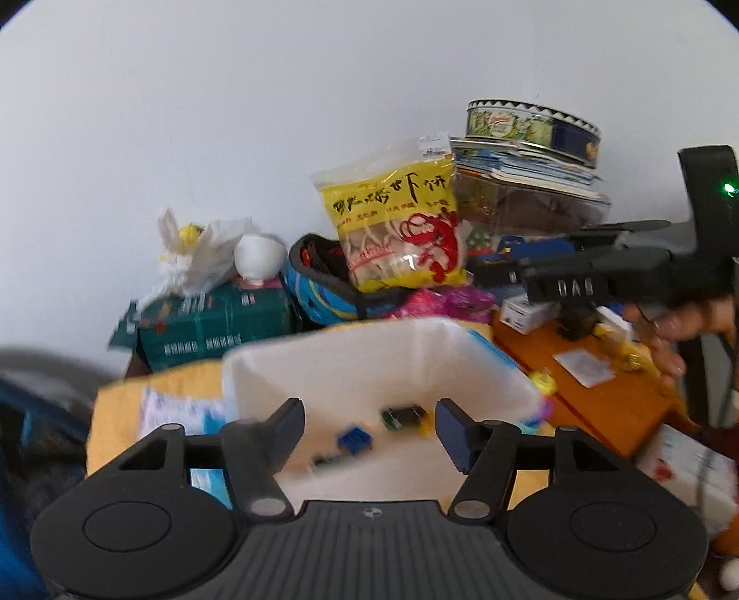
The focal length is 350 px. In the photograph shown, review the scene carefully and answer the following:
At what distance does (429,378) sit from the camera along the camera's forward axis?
417 mm

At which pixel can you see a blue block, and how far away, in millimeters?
(354, 440), 374 millimeters

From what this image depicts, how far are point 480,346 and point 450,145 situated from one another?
405 millimetres

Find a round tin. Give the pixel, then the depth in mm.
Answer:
(530, 124), 394 mm

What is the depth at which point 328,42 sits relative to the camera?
0.45 m

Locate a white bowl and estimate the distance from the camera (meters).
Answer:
(259,256), 0.533 meters

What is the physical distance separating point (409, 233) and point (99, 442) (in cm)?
54.3

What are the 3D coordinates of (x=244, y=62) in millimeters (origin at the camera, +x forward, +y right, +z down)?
(431, -214, -458)

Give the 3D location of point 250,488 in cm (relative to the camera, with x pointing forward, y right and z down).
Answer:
(6.4, -2.5, 3.4)

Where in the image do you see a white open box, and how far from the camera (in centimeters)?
[350, 364], 36.9 centimeters

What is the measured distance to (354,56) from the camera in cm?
47.5

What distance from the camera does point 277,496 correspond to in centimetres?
6.1

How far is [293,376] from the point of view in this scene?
346mm

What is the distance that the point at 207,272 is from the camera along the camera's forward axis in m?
0.51

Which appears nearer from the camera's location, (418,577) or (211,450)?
(418,577)

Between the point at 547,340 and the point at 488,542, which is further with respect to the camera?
the point at 547,340

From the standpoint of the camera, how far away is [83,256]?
1.622ft

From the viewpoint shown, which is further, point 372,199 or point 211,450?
point 372,199

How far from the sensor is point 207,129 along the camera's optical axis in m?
0.48

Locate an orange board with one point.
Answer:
(600, 393)

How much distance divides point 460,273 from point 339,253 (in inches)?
8.71

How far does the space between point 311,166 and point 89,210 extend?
44.2 cm

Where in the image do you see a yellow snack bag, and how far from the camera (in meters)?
(396,226), 0.548 meters
